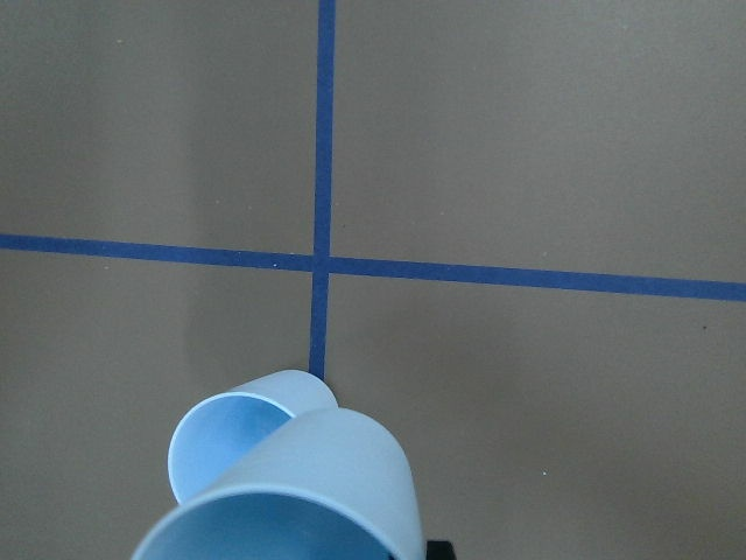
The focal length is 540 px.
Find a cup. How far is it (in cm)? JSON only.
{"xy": [231, 420], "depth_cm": 30.3}
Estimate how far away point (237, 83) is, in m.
0.321
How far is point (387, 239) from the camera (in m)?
0.317
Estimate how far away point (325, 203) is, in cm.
32.0
